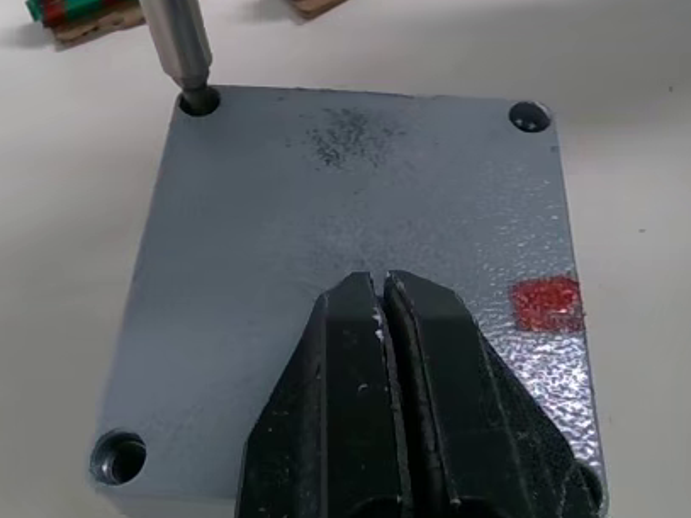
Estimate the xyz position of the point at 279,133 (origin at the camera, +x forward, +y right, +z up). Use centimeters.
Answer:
(11.8, -1.2, 2.2)

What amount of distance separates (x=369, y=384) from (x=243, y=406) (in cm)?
2.7

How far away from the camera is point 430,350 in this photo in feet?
0.25

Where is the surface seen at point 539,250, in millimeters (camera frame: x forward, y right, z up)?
(108, 31, 1)

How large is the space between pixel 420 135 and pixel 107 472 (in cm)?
7.4

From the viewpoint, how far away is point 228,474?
0.09m

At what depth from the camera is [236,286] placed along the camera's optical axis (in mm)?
104

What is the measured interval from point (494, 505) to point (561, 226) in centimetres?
6.3

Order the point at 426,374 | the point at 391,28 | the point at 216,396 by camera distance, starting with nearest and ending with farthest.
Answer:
1. the point at 426,374
2. the point at 216,396
3. the point at 391,28

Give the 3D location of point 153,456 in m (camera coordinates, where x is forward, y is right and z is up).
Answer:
(0.089, -0.026, -0.026)

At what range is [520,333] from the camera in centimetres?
9.9

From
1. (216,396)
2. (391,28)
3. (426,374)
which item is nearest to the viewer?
(426,374)

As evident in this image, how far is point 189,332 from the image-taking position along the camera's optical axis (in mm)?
99

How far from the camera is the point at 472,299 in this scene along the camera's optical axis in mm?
103

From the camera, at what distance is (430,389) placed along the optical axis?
70 mm

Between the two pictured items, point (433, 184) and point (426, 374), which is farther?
point (433, 184)

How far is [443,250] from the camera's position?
0.11m

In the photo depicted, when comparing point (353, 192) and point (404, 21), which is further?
point (404, 21)

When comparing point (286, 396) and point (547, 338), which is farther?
point (547, 338)

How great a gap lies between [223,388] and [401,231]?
0.04 m

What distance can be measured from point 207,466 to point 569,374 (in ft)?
0.17

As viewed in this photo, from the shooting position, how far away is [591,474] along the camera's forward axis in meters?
0.09
